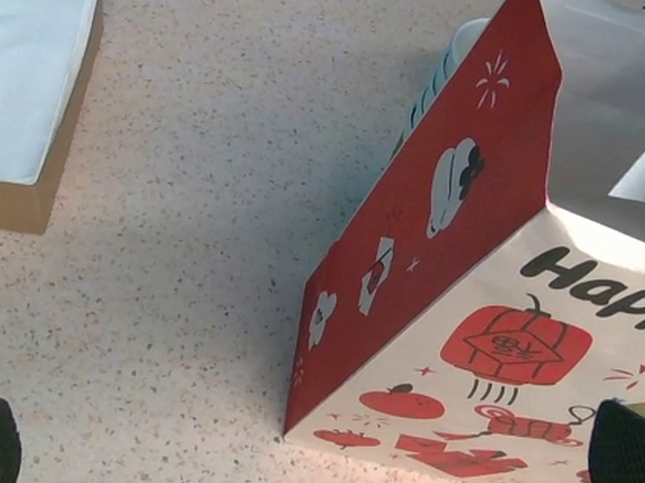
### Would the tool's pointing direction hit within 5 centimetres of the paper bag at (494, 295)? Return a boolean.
False

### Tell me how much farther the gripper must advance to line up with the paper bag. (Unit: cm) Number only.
8.5

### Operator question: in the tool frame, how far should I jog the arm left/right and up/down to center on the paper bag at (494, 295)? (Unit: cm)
right by 5.9 and down by 3.2

